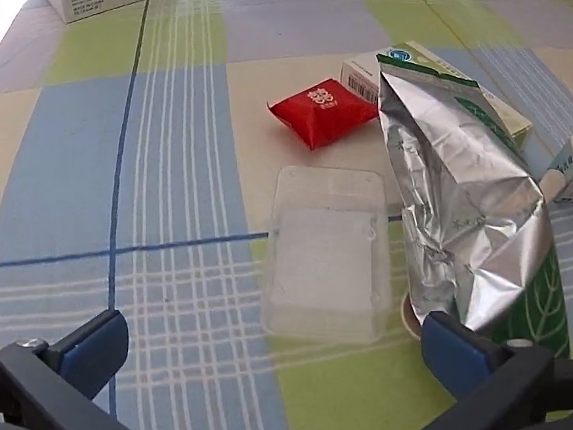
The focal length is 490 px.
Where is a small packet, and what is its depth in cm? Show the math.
Location: (323, 112)
Edges: (313, 86), (337, 139)
Size in pixels = sqrt((337 - 313)**2 + (139 - 86)**2) = 58 px
Real size ~ 3.7 cm
Depth = focal length * real size / size in pixels = 490 * 3.7 / 58 = 31.3 cm
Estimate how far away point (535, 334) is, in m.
0.178
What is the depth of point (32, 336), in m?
0.206
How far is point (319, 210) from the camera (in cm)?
26.7
